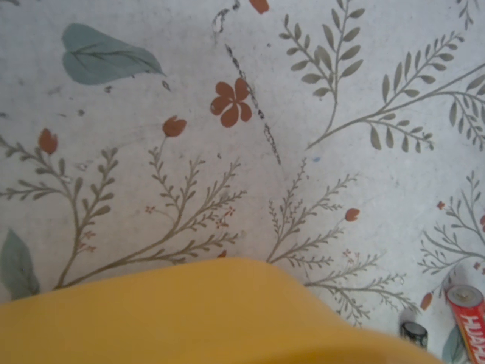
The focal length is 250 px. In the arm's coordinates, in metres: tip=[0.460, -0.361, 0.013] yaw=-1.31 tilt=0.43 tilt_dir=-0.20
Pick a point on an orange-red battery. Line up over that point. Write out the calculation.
Orange-red battery: at (465, 299)
Spot straight below the gripper: (231, 306)
Offset right in the picture: about 0.114 m
Offset up in the picture: about -0.009 m, after correcting for the viewing angle (in raw pixels, the point is above the landing spot)
Picture right, in the arm's axes = (cos(yaw), sin(yaw)) = (cos(-1.31), sin(-1.31)) = (0.258, -0.966)
Picture up, in the arm's axes = (-sin(yaw), cos(yaw)) = (0.966, 0.258)
Move = offset right * picture right + offset up * picture up = 0.114 * (0.258, -0.966) + (-0.009) * (0.966, 0.258) = (0.021, -0.112) m
New position = tip + move = (0.460, -0.361) + (0.021, -0.112) = (0.481, -0.473) m
Distance to move = sqrt(0.021^2 + (-0.112)^2) = 0.114 m
Lined up before moving (within 0.02 m)? 0.114 >= 0.02, so no
